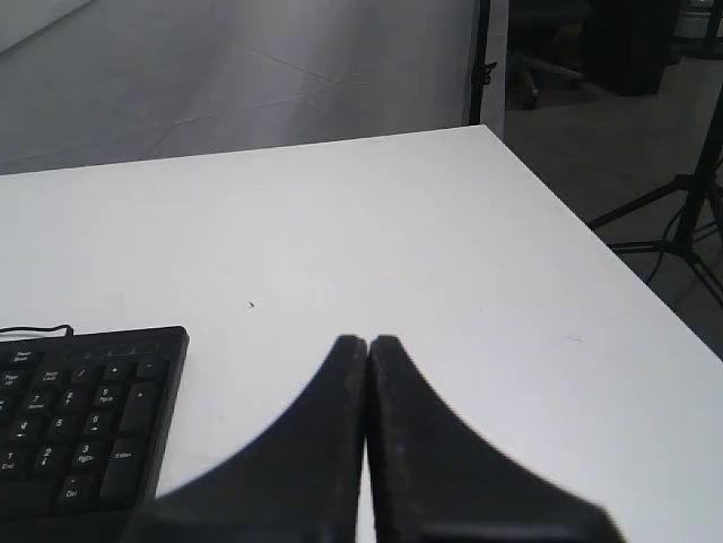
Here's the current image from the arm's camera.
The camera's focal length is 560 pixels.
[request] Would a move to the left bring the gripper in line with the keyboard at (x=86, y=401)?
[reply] yes
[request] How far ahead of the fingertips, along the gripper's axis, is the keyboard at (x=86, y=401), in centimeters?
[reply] About 16.0 centimeters.
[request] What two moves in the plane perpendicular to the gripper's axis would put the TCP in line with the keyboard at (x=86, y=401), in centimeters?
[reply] Left: 15.0 centimeters, then down: 11.2 centimeters.
